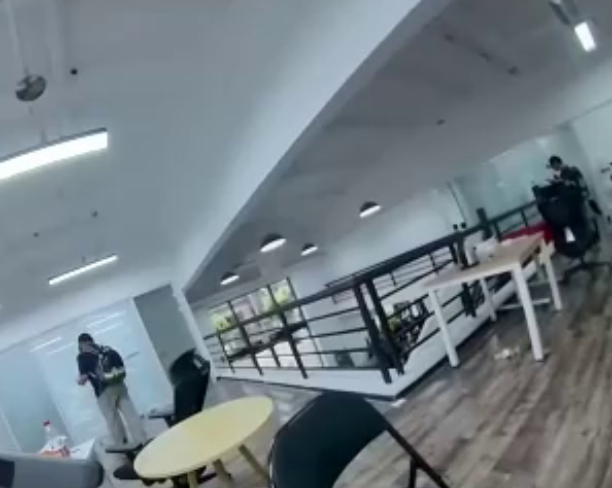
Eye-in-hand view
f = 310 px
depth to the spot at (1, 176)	174.9 centimetres.
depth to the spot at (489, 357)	238.3 centimetres.
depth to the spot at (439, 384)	225.7 centimetres.
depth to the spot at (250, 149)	303.6 centimetres.
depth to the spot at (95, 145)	219.5 centimetres.
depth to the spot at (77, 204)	390.3 centimetres.
